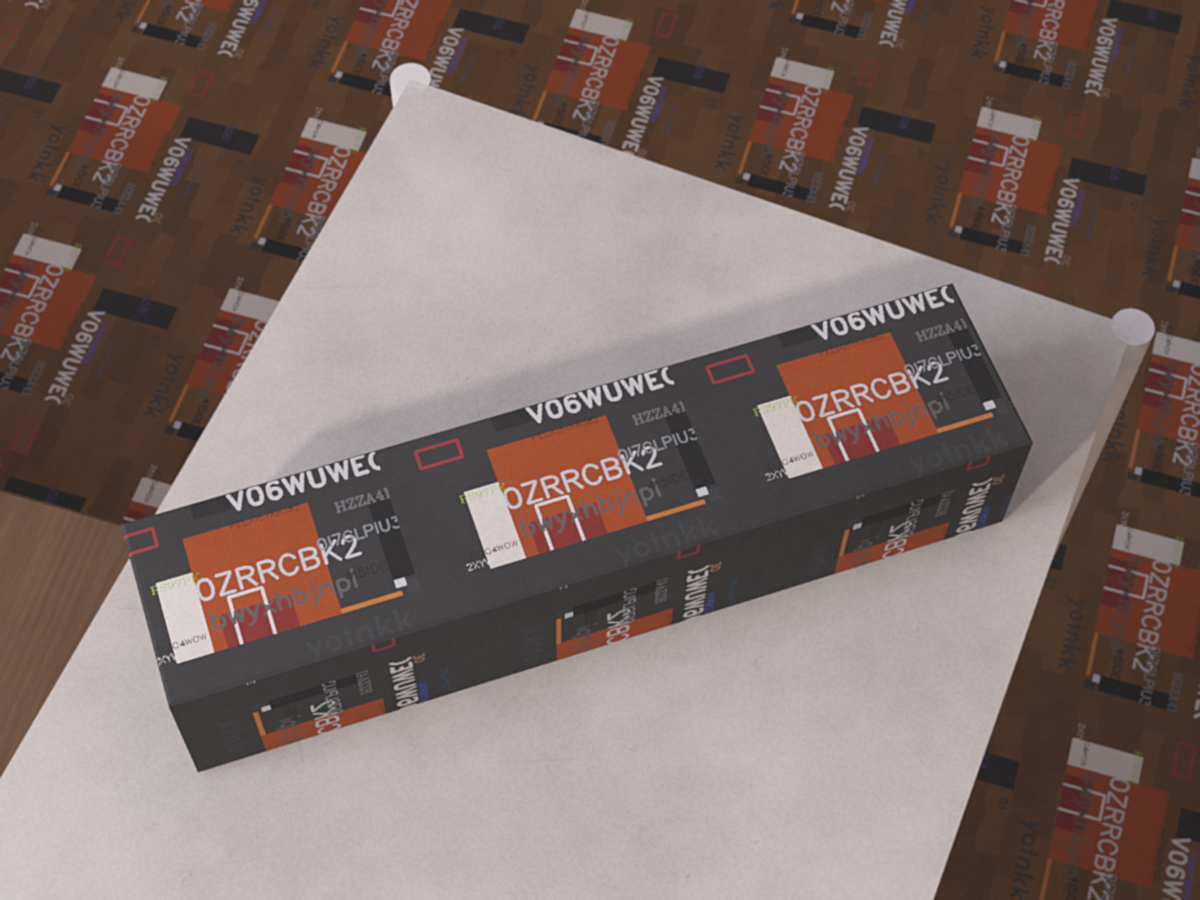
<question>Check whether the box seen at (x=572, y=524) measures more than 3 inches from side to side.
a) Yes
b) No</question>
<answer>b)</answer>
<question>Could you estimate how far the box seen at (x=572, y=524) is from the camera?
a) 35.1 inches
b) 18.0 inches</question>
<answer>b)</answer>
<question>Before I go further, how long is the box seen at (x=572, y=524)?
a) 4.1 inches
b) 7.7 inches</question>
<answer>b)</answer>
